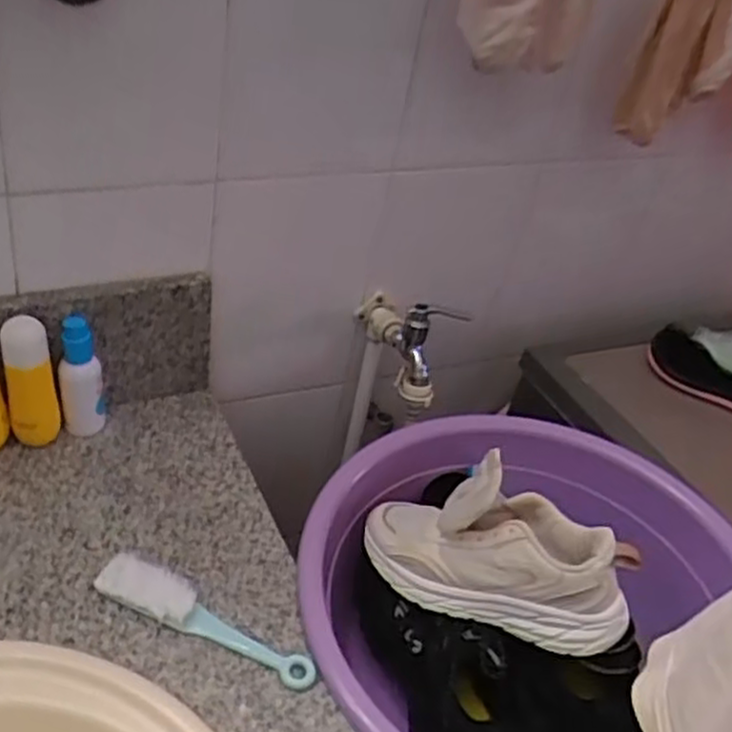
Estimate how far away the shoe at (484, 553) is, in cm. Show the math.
Opposite edges: (385, 502), (598, 654)
Actual span parallel to the image plane ≈ 24.6 cm
Span in pixels = √((598 - 385)² + (654 - 502)²) = 262 px
Focal length ≈ 760 px
Depth = focal length · actual span / span in pixels = 760 · 24.6 / 262 = 71.4 cm
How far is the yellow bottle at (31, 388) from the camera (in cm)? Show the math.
Opposite edges: (21, 314), (39, 446)
Actual span parallel to the image plane ≈ 13.7 cm
Span in pixels = √((39 - 21)² + (446 - 314)²) = 133 px
Depth = focal length · actual span / span in pixels = 760 · 13.7 / 133 = 78.3 cm
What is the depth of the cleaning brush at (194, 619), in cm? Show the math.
Opposite edges: (103, 567), (318, 675)
Actual span parallel to the image plane ≈ 20.8 cm
Span in pixels = √((318 - 103)² + (675 - 567)²) = 241 px
Depth = focal length · actual span / span in pixels = 760 · 20.8 / 241 = 65.6 cm
